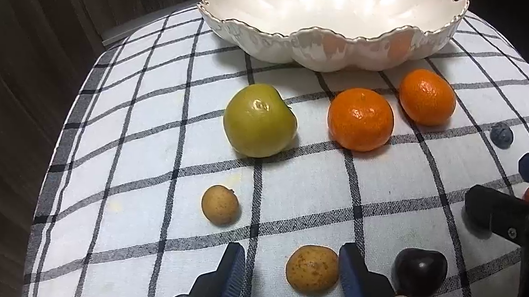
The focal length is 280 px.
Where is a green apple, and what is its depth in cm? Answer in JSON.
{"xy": [259, 120], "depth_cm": 16.3}
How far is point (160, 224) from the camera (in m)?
0.168
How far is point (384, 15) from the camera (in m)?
0.296
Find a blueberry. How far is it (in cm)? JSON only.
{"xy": [502, 135], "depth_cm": 17.5}
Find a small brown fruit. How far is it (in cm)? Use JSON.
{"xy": [219, 204], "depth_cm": 15.6}
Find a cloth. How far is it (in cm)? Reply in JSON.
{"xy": [134, 142], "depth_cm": 21.0}
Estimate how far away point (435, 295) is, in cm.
13.0
